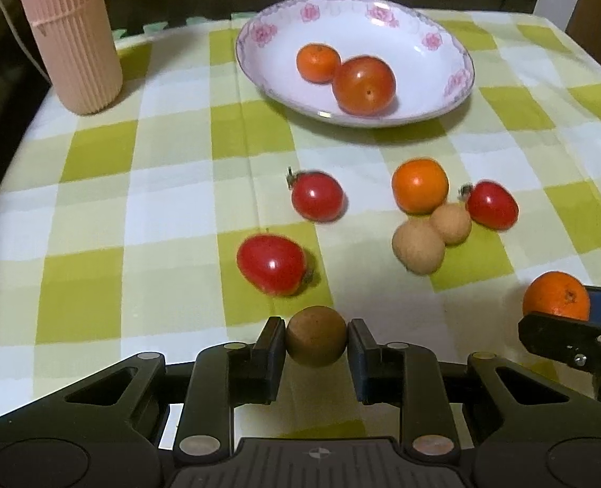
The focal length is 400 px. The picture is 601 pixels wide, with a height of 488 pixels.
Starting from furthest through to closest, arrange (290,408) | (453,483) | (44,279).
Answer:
1. (44,279)
2. (290,408)
3. (453,483)

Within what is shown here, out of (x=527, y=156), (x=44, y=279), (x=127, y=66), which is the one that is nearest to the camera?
(x=44, y=279)

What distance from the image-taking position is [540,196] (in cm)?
24.2

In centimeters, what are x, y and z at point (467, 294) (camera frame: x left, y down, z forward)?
(-9.3, 2.9, 20.6)

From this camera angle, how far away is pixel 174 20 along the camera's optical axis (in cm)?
35.1

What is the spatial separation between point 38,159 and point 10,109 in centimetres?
8.3

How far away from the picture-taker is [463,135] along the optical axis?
10.68 inches

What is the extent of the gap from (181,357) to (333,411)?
7.8cm

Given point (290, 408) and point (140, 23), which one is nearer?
point (290, 408)

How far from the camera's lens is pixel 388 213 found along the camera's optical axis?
0.768ft

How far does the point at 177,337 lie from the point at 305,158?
0.455 ft

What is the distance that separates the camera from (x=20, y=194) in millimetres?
232

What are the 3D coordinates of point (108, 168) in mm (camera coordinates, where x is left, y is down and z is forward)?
(133, -52, 248)

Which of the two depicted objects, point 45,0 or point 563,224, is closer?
point 45,0

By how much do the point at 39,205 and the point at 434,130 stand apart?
0.287 metres

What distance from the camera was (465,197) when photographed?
0.755ft

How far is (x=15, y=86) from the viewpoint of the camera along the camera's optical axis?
27.4 centimetres

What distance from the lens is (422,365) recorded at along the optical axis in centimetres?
9.3

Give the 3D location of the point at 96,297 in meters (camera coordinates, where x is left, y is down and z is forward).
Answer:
(0.113, 0.030, 0.198)

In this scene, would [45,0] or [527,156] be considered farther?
[527,156]

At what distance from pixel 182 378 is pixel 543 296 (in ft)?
0.480

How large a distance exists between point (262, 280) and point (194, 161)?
10.9 cm

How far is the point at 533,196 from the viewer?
242 mm
